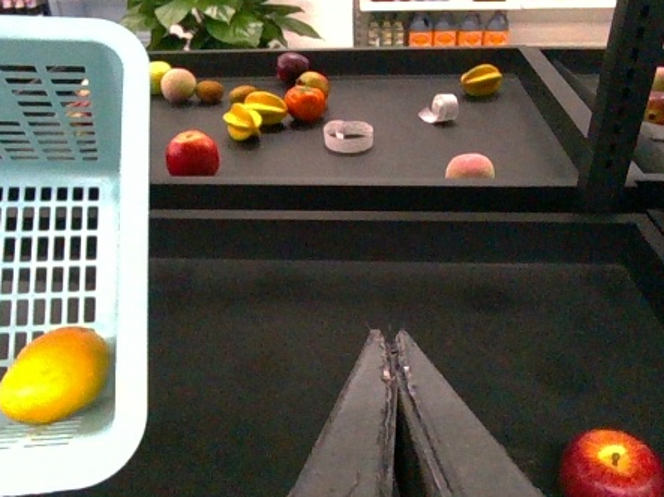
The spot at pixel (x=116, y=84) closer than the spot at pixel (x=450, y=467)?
No
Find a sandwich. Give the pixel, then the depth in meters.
I don't see the sandwich anywhere in the frame.
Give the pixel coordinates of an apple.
(x=610, y=479)
